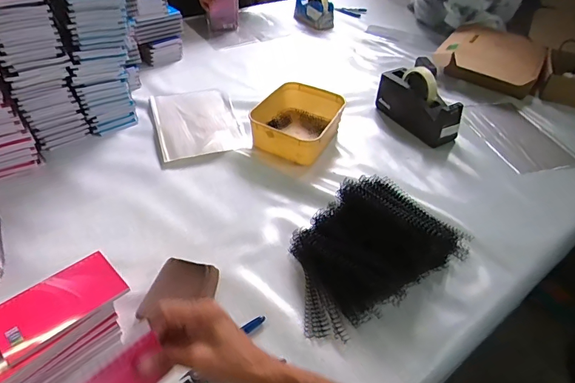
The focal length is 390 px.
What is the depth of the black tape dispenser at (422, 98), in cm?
87.6
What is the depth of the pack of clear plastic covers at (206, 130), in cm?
86.0
